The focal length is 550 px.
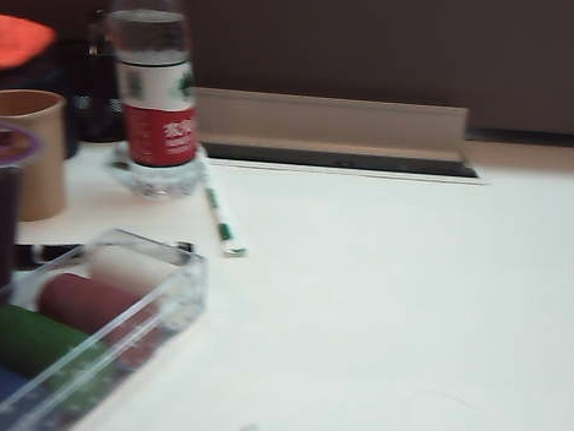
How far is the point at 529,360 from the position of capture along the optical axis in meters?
0.347

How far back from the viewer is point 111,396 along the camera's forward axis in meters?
0.309

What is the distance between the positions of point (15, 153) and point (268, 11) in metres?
0.419

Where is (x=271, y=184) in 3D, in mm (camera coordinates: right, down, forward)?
(-16, -32, 584)

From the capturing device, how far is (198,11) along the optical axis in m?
0.673

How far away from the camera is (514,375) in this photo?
0.334 m

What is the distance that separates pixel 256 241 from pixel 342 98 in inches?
12.27

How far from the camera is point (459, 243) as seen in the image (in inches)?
19.13

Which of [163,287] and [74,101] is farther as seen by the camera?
[74,101]

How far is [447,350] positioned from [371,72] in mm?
436

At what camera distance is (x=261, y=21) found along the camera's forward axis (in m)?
0.675

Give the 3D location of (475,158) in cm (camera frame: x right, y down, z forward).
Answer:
(23.4, -7.1, 68.4)

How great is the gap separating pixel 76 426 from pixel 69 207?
26.7 cm

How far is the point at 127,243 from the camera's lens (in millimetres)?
377

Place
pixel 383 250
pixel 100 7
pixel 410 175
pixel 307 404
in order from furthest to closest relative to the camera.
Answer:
pixel 100 7
pixel 410 175
pixel 383 250
pixel 307 404

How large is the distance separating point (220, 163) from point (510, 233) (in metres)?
0.317

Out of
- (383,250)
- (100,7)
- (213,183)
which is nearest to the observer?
(383,250)

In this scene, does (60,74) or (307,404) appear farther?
(60,74)

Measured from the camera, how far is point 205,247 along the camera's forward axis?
0.458m

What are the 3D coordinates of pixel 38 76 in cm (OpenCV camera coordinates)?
(-23.2, -12.9, 54.6)

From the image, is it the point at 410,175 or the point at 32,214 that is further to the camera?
the point at 410,175

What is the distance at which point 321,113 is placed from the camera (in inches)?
27.49

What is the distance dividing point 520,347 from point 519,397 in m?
0.050
